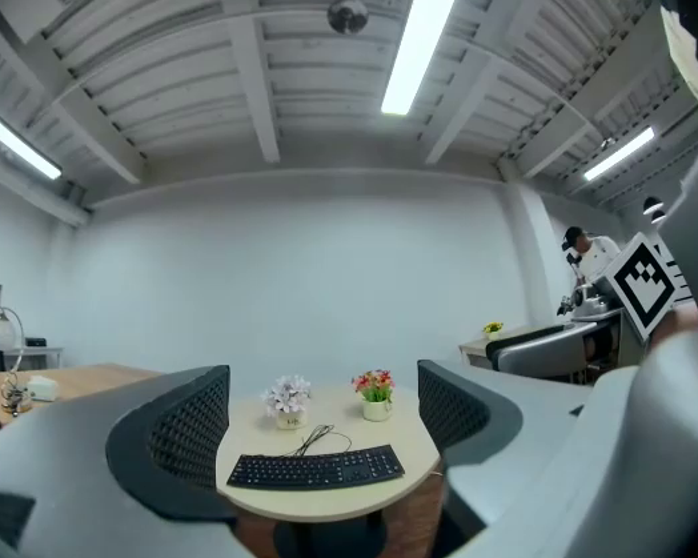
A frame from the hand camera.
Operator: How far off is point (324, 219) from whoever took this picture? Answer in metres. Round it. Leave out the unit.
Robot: 1.9
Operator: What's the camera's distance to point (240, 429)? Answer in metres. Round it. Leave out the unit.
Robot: 0.6
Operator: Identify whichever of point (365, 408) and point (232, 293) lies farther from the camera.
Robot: point (232, 293)
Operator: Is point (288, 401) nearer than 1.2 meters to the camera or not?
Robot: Yes
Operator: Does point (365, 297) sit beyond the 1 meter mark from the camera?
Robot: Yes
